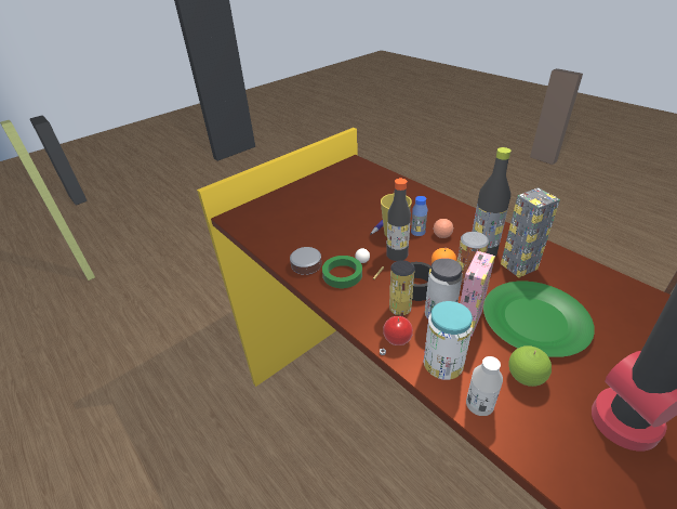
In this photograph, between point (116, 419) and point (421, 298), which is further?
point (116, 419)

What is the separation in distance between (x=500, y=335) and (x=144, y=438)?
1.569 m

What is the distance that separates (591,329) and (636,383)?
0.847 ft

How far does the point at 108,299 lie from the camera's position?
2.475m

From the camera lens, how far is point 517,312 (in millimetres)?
1004

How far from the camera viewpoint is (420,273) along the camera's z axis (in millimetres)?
1107

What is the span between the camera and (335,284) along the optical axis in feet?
3.599

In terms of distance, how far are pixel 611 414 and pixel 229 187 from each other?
1.162 metres

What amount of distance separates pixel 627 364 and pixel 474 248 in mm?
397

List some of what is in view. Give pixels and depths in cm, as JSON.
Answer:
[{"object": "bottle", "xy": [493, 203], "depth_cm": 105.5}, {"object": "can", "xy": [401, 287], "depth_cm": 95.6}]

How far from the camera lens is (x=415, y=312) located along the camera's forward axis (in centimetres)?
102.4

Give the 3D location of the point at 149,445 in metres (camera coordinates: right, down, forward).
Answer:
(-0.783, 0.793, 1.765)

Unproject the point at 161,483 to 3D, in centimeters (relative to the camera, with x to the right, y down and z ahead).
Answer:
(-68.3, 88.4, 164.2)

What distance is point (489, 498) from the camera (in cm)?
154.7

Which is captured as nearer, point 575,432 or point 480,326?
point 575,432

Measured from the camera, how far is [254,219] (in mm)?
1376

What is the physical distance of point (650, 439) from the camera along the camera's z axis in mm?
724

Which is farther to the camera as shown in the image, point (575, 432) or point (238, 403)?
point (238, 403)
